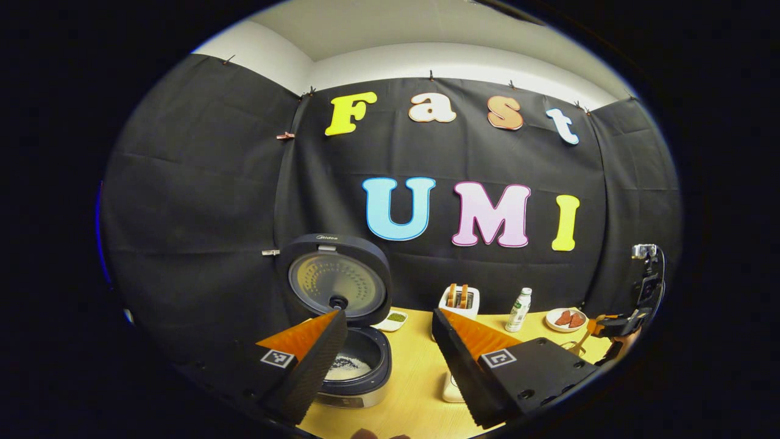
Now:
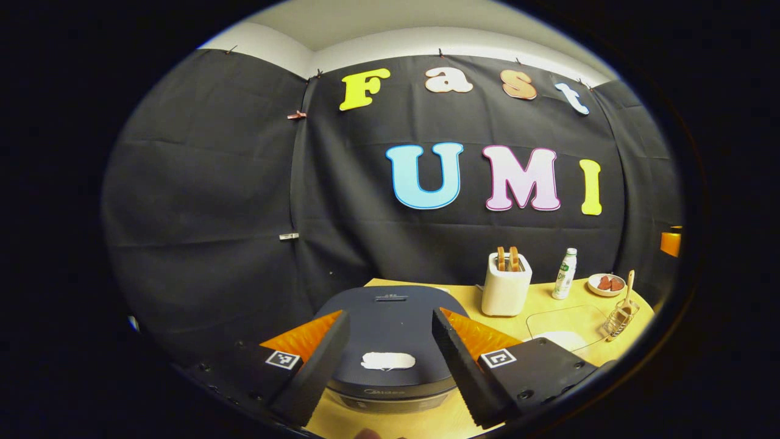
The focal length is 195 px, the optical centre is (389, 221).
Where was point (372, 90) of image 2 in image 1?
[357, 116]
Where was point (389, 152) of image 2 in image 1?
[365, 183]
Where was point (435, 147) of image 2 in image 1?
[408, 182]
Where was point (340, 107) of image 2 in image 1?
[325, 132]
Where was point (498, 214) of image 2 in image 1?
[464, 249]
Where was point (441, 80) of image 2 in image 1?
[425, 107]
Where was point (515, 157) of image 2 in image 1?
[487, 194]
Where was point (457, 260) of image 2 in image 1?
[421, 287]
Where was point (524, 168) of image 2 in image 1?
[494, 205]
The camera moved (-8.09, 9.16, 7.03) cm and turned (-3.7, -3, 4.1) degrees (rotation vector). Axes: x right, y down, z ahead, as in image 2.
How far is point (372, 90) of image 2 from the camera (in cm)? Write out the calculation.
Same point in image 1: (357, 116)
Lens distortion: too large to triangulate
Depth by eye ≈ 81.1 cm
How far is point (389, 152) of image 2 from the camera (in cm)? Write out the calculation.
Same point in image 1: (365, 183)
Lens distortion: too large to triangulate
Depth by eye ≈ 82.1 cm
